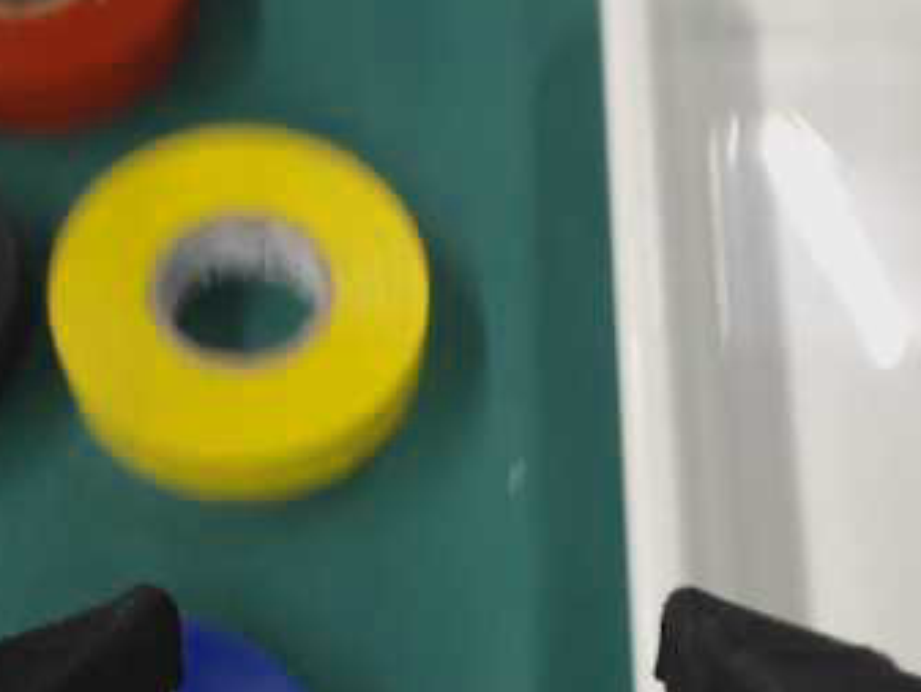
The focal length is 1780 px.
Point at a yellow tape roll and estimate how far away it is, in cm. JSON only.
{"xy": [228, 201], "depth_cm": 35.3}
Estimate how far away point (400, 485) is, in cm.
35.0
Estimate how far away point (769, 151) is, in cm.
38.3
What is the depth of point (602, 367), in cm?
36.1
